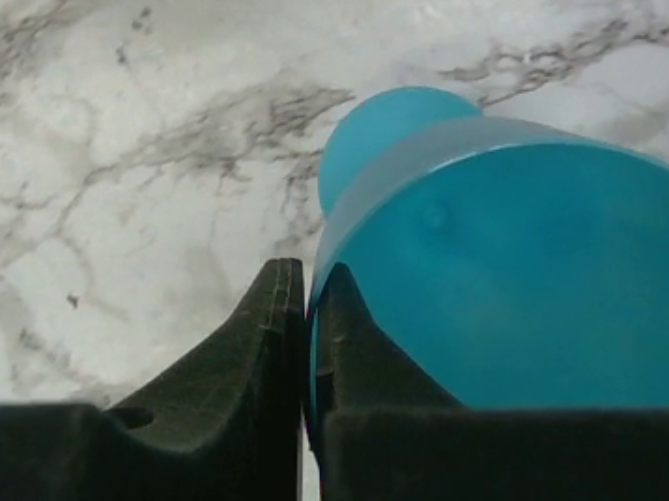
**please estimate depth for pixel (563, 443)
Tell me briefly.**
Close to 34 millimetres.

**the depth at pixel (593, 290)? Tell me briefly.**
Depth: 168 millimetres.

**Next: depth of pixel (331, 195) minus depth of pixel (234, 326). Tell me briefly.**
It's 170 millimetres farther away.

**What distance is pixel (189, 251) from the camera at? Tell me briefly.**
I'd say 356 millimetres.

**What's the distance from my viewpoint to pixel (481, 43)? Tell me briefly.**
The depth is 320 millimetres.

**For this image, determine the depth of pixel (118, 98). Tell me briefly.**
344 millimetres or so.

